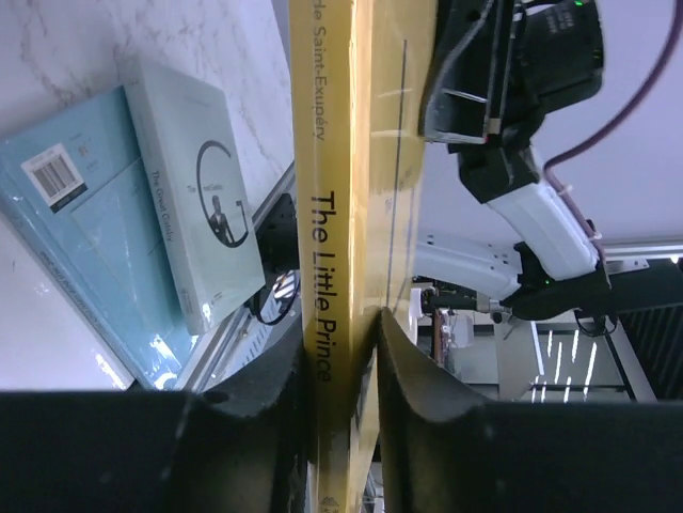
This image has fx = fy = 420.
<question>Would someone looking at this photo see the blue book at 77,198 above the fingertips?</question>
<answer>yes</answer>
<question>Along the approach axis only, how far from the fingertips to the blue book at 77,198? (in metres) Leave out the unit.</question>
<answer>0.122</answer>
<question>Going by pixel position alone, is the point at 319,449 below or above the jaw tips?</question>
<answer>below</answer>
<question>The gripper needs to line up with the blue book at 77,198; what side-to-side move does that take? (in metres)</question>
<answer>0.175 to the left</answer>
